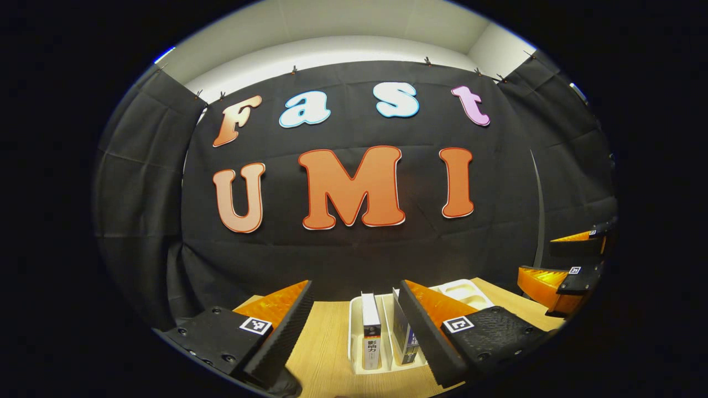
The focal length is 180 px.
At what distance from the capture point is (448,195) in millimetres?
624

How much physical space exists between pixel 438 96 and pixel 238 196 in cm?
103.6

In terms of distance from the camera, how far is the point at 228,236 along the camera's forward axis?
66.1cm

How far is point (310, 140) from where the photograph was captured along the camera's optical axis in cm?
63.7

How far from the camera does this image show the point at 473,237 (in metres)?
0.63

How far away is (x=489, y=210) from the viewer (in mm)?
623

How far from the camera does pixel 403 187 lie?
63.0 cm

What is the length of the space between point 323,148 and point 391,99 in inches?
14.84

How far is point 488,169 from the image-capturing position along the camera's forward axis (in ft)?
2.01

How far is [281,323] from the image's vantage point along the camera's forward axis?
0.231 feet

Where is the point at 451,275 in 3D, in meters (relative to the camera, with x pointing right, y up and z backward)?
(0.440, -0.368, -0.655)

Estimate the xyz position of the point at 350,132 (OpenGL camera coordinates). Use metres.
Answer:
(-0.011, 0.307, -0.629)

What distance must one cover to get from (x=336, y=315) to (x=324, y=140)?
0.78 metres

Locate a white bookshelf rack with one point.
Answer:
[354,331]

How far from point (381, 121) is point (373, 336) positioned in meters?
0.76
